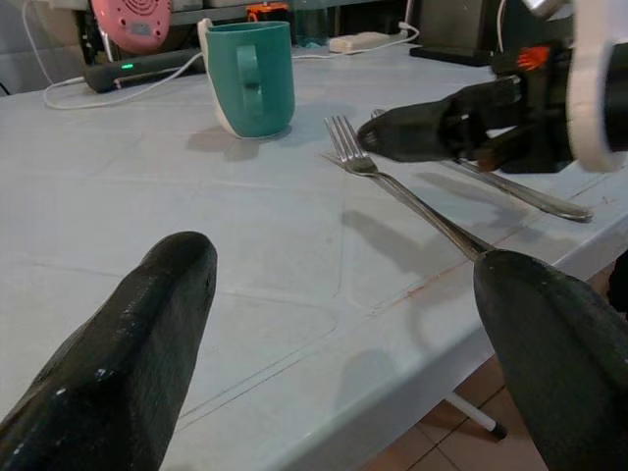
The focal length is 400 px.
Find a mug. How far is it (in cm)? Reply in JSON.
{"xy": [247, 56], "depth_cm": 31.3}
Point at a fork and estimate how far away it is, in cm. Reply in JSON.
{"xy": [356, 161], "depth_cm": 30.7}
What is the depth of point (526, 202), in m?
0.258
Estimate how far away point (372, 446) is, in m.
0.159
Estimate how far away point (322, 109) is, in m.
0.447
